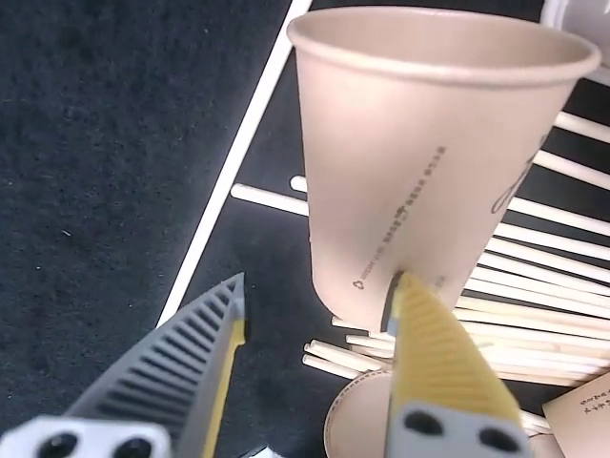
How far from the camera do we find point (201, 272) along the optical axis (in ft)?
0.625

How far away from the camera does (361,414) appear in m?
0.228

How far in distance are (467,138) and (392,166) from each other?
0.018m

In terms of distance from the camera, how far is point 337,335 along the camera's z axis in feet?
0.686

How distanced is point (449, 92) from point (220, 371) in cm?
7.9

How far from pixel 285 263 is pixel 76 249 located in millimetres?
89

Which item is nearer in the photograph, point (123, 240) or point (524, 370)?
point (123, 240)

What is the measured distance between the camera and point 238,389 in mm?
226

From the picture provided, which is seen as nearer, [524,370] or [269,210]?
[269,210]

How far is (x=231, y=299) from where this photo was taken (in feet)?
0.389

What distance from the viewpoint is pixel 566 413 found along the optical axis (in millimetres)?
224

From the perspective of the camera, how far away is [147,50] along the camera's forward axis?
14.7 centimetres

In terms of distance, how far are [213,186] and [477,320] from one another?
0.136 metres

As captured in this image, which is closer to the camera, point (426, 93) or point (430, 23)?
point (426, 93)

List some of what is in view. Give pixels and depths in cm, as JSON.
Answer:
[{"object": "upright paper cup", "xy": [429, 162], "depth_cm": 10.5}]

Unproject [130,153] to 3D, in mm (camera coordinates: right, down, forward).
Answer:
(-62, -27, 165)

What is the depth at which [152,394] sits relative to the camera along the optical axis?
85 mm

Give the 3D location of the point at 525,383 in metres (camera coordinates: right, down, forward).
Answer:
(0.120, 0.083, 0.225)
